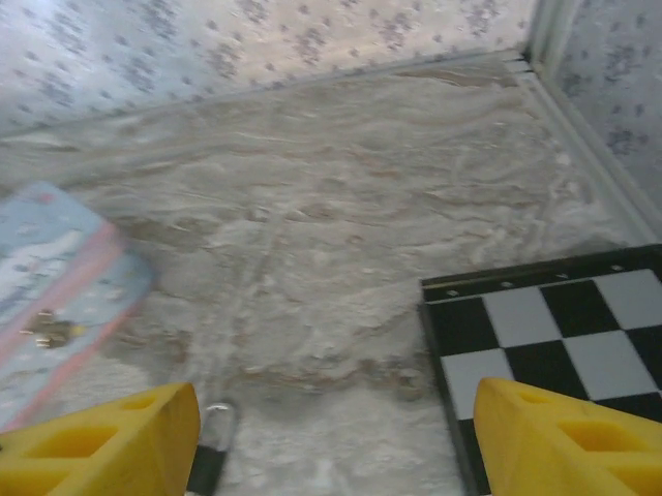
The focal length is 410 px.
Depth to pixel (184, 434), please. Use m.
About 0.087 m from the camera.
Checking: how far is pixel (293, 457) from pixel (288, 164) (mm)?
roughly 292 mm
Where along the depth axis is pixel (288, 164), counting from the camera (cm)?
Roughly 44.6 cm from the viewpoint.
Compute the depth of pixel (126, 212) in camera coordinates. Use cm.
Somewhere near 43.1 cm.
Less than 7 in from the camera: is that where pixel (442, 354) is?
Nope.
